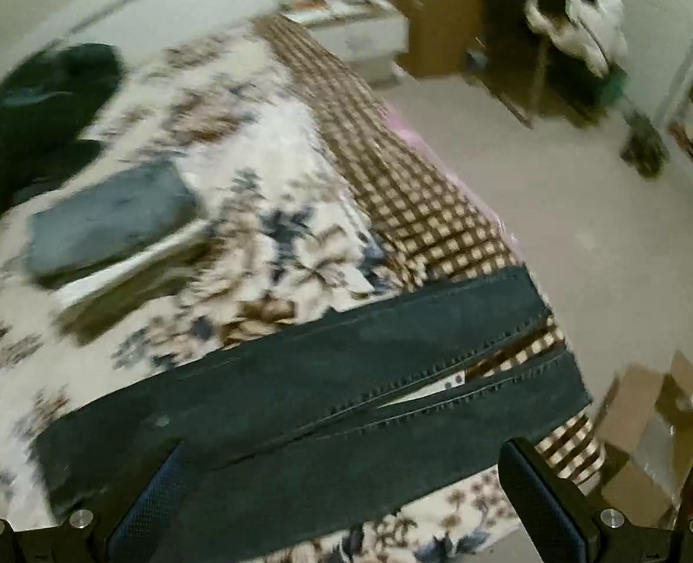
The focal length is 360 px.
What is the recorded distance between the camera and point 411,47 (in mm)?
1420

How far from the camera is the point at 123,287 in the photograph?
0.415 metres

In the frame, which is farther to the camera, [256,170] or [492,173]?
[492,173]

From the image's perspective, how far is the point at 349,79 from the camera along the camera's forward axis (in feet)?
2.525

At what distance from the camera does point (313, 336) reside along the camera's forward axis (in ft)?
1.440

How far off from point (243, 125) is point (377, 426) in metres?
0.630

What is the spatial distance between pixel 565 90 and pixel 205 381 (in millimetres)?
2139

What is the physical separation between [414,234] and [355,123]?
29.5cm

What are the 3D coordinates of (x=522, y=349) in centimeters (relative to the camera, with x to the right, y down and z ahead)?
(22.2, 8.0, 41.6)

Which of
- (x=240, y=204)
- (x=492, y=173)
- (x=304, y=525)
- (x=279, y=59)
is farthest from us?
(x=492, y=173)

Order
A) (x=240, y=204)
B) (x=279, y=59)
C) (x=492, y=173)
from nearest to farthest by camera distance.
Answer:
(x=240, y=204), (x=279, y=59), (x=492, y=173)

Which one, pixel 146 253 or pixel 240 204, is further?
pixel 240 204

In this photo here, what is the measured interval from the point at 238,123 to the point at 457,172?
2.763 ft

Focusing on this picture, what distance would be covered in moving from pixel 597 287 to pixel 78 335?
1374mm

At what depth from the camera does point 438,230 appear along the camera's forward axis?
51.5 cm

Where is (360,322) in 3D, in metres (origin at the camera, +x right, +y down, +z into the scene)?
(0.018, 0.050, 0.445)

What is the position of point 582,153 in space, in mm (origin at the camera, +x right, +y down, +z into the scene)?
(1075, -636, 1356)

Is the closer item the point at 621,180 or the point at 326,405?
the point at 326,405

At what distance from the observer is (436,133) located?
4.490 ft

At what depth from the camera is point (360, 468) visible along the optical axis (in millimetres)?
359

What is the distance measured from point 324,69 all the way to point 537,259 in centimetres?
84.4

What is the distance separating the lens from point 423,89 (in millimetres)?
1557

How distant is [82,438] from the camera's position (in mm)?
364
